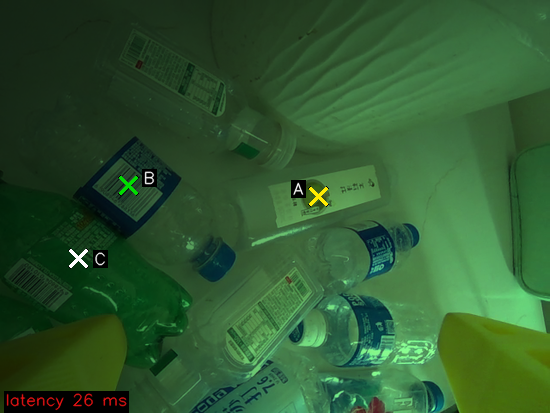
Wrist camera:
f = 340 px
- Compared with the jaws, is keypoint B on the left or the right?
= left
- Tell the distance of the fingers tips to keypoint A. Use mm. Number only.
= 195
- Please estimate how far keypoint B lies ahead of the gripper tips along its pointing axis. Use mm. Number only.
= 120
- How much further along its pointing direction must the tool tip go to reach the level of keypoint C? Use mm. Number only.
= 83
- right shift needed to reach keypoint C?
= no
